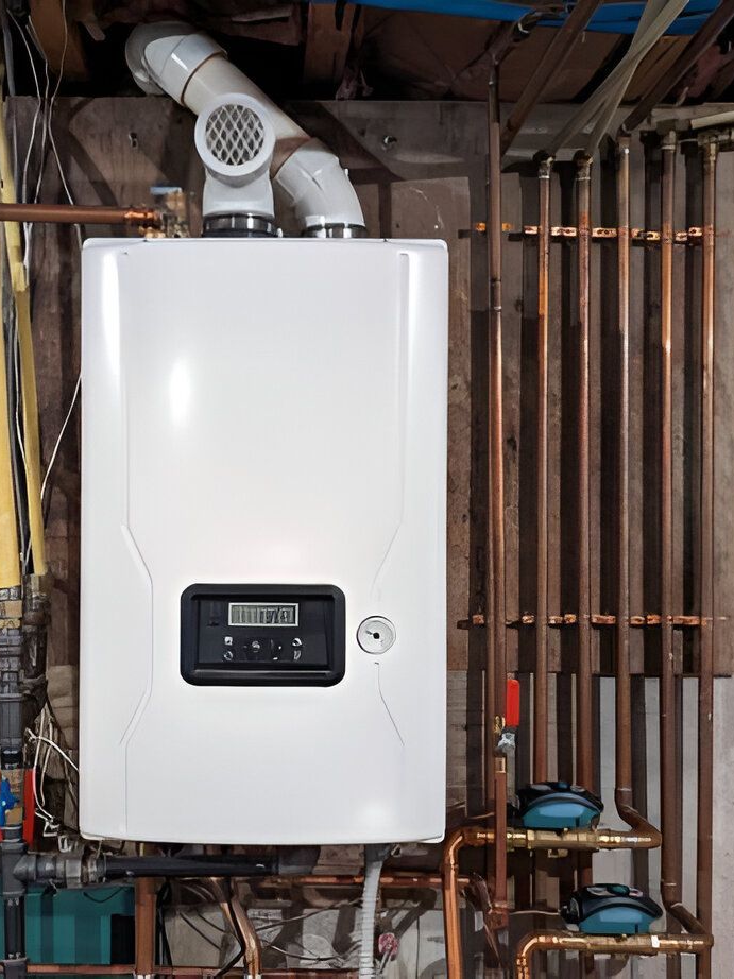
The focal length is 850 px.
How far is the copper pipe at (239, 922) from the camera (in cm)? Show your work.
Endpoints: (222, 879), (258, 978)
Real size ≈ 15.0 cm
Size in the image = √((258 - 222)² + (978 - 879)²) = 105 px
Distance from the camera = focal length × real size / size in the image = 850 × 15.0 / 105 = 121.4 cm
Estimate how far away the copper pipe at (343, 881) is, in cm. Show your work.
Endpoints: (249, 879), (442, 878)
Real size ≈ 29.8 cm
Size in the image = √((442 - 249)² + (879 - 878)²) = 193 px
Distance from the camera = focal length × real size / size in the image = 850 × 29.8 / 193 = 131.2 cm
